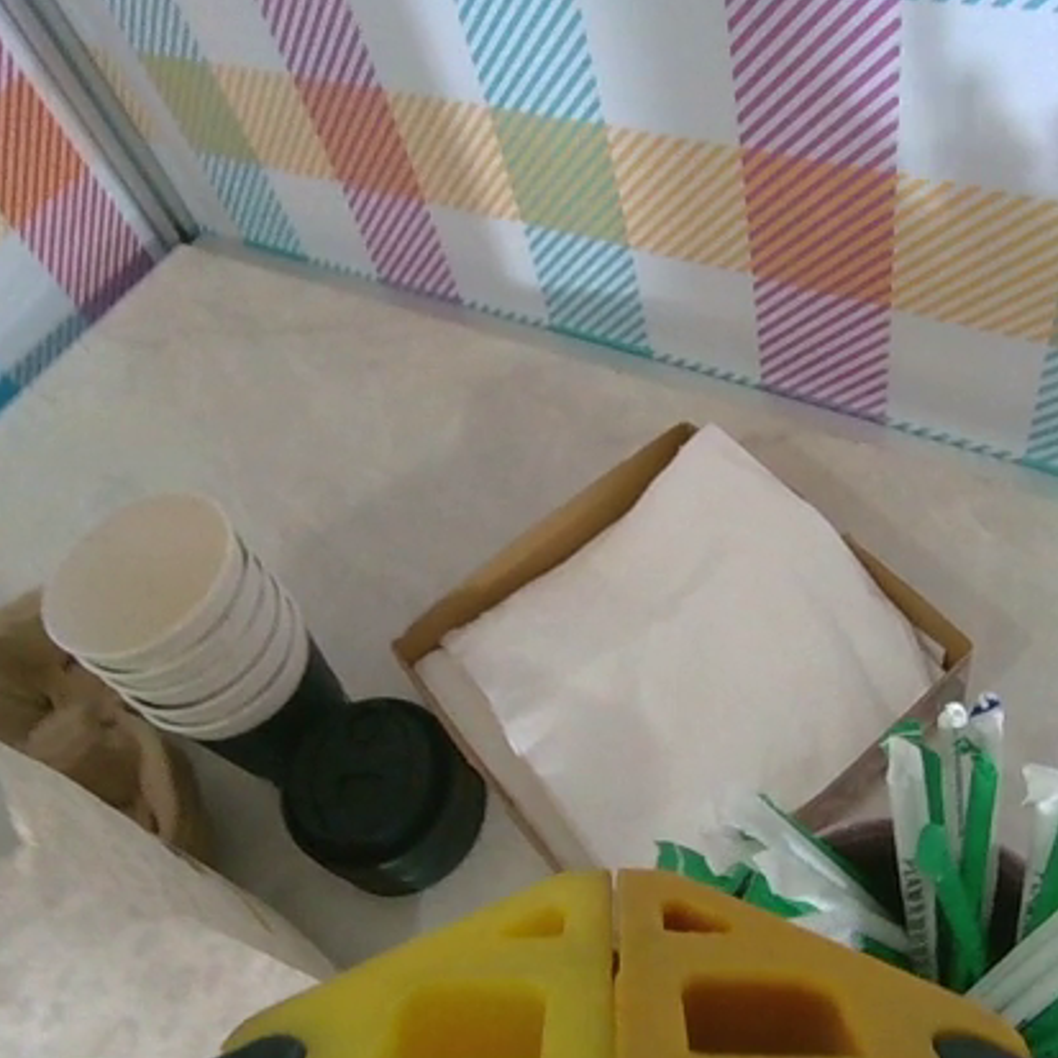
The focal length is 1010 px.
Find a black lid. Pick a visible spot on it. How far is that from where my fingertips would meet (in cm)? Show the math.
Where the fingertips would meet: pixel (616, 931), depth: about 9.3 cm
Black lid: pixel (365, 785), depth: about 48.0 cm
Ahead = object depth - fingertip depth = 48.0 - 9.3 = 38.7 cm
Right of the fingertips: about -11.4 cm
Down from the fingertips: about 7.6 cm
Straight-line distance = sqrt(ahead^2 + right^2 + down^2) = sqrt(38.7^2 + (-11.4)^2 + 7.6^2) = 41.1 cm
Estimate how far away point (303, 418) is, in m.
0.740
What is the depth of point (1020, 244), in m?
0.495
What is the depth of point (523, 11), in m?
0.547
